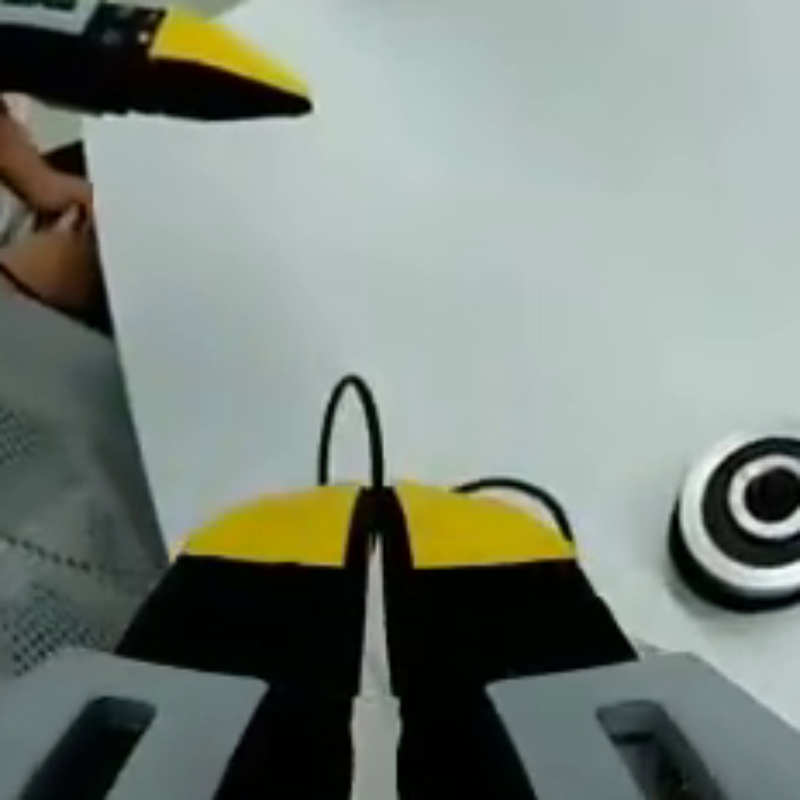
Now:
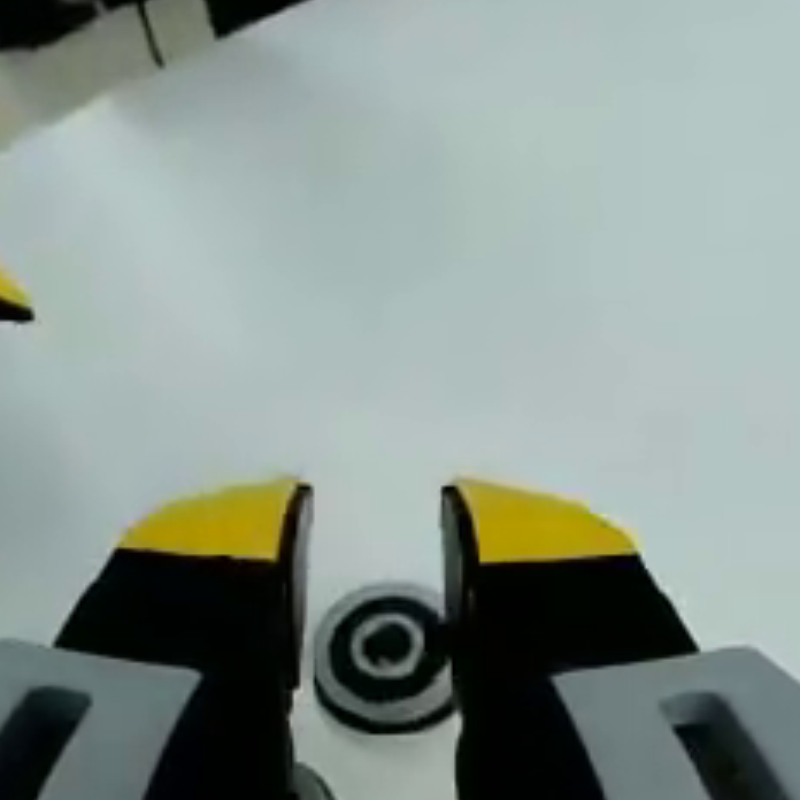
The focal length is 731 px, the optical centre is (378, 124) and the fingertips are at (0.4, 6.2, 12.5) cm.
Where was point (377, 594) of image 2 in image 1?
[750, 438]
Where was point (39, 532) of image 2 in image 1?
[264, 404]
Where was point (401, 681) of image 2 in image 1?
[785, 541]
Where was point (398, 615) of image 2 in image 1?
[782, 458]
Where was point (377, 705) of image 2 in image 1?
[762, 571]
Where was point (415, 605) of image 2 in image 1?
[796, 447]
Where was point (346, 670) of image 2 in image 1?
[725, 530]
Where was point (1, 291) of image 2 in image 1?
[272, 79]
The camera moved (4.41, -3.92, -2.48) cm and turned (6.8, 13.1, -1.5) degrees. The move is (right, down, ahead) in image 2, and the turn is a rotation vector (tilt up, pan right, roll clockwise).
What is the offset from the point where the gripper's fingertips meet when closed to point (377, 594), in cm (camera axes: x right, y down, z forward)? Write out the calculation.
Match in image 1: (750, 438)
Lens distortion: too large to triangulate
Depth ~ 16.6 cm
Right of the camera ~ 0.0 cm
Down from the camera ~ 12.5 cm
From the fingertips = (right, down, depth) - fingertips = (0.0, 12.5, 16.6) - (0.4, 6.2, 12.5) = (-0.4, 6.3, 4.1) cm
Between the fingers? no
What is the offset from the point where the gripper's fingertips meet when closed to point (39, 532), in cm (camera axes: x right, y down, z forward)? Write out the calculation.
Match in image 1: (264, 404)
Lens distortion: too large to triangulate
Depth ~ 21.7 cm
Right of the camera ~ -12.4 cm
Down from the camera ~ 15.0 cm
From the fingertips = (right, down, depth) - fingertips = (-12.4, 15.0, 21.7) - (0.4, 6.2, 12.5) = (-12.8, 8.8, 9.2) cm
Between the fingers? no
